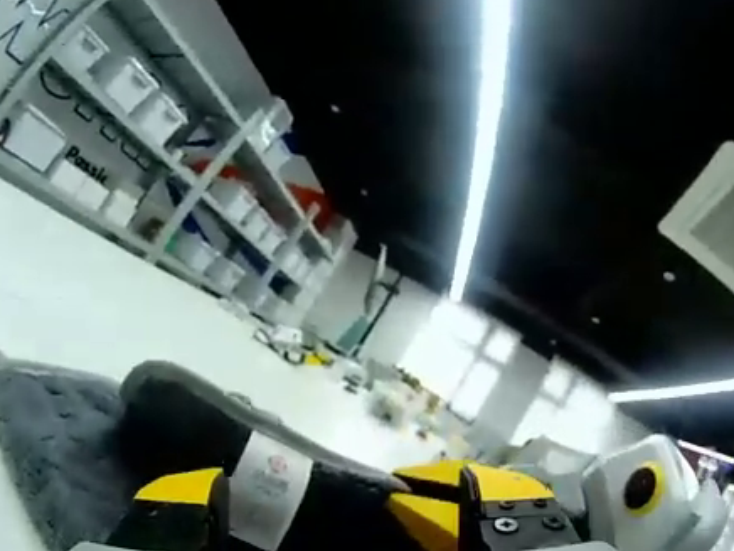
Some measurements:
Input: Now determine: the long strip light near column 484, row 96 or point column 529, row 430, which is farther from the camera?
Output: point column 529, row 430
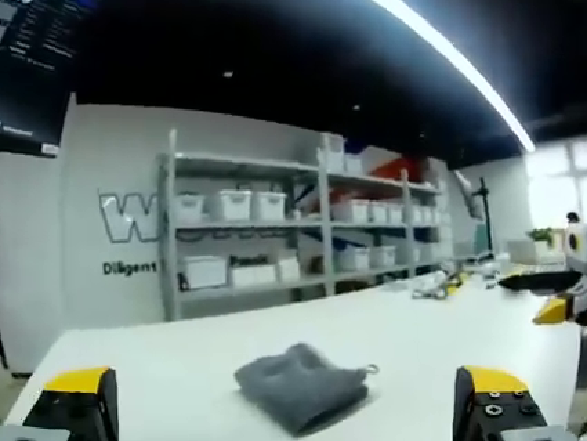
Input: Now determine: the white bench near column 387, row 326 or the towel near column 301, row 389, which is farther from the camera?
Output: white bench
